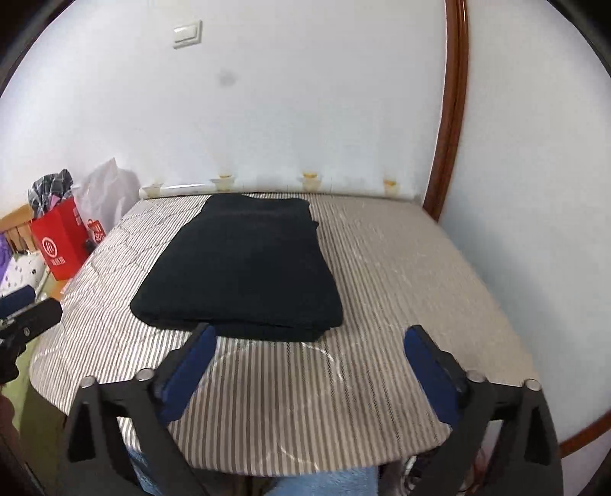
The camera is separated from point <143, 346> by 250 mm.
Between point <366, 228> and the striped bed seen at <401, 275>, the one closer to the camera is the striped bed seen at <401, 275>.
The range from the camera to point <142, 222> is 493 mm.
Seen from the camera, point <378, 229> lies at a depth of 510 mm.
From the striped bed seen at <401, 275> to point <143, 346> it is 428 mm.
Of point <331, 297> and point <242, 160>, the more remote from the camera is point <242, 160>.
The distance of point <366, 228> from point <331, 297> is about 286 mm.
